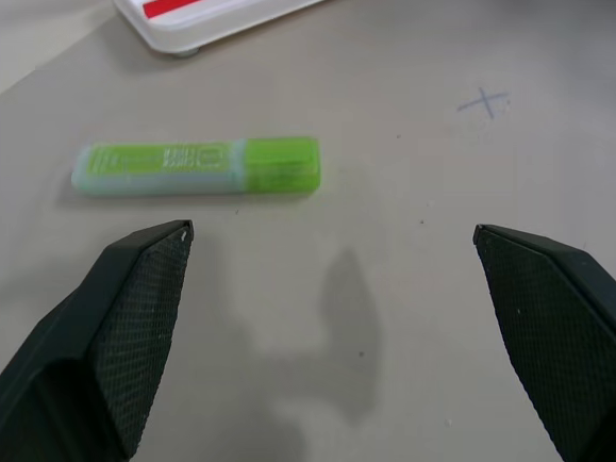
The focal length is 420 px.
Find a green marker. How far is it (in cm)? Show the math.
Pixel: (245, 164)
Endpoints: (74, 169), (319, 164)
Size in the image = √((319 − 74)² + (169 − 164)²) = 245 px
True size ≈ 10.3 cm
Distance from the camera = focal length × true size ÷ size in the image = 420 × 10.3 ÷ 245 = 17.7 cm
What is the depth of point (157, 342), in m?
0.08
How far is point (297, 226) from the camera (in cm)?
17.7
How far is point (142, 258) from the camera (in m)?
0.07
